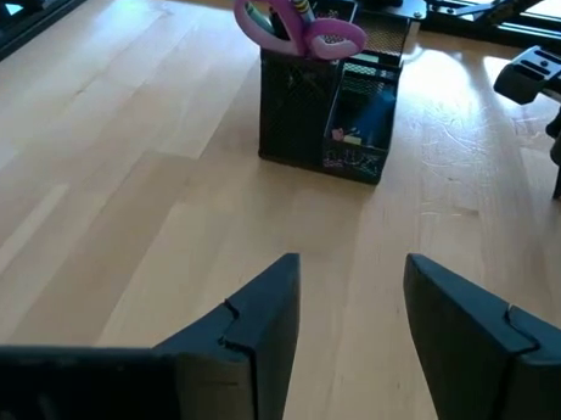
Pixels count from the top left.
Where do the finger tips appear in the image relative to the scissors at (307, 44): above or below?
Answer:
below
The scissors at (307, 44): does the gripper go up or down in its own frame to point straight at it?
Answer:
up
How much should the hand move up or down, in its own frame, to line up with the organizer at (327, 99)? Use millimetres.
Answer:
up 30 mm
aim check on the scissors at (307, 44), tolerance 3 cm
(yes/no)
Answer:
no
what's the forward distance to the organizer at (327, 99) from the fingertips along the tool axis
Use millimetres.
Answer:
196 mm
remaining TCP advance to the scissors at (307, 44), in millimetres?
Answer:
159 mm
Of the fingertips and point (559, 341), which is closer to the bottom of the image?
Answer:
point (559, 341)
